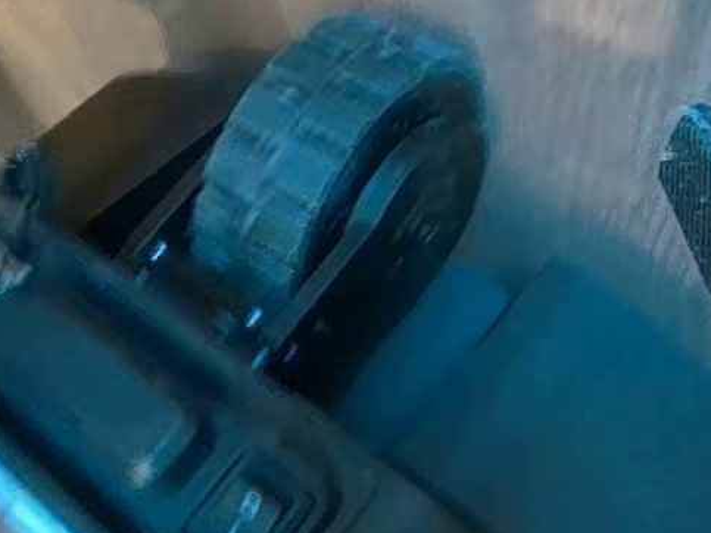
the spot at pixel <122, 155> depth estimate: 45.4 cm
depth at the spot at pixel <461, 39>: 39.8 cm
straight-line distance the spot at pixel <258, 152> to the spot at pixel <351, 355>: 9.4 cm
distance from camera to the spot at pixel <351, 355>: 39.3 cm
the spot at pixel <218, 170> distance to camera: 36.2 cm
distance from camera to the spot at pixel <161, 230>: 37.5 cm
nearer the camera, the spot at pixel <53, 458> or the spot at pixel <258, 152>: The spot at pixel <53, 458>
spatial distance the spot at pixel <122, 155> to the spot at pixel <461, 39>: 17.3 cm
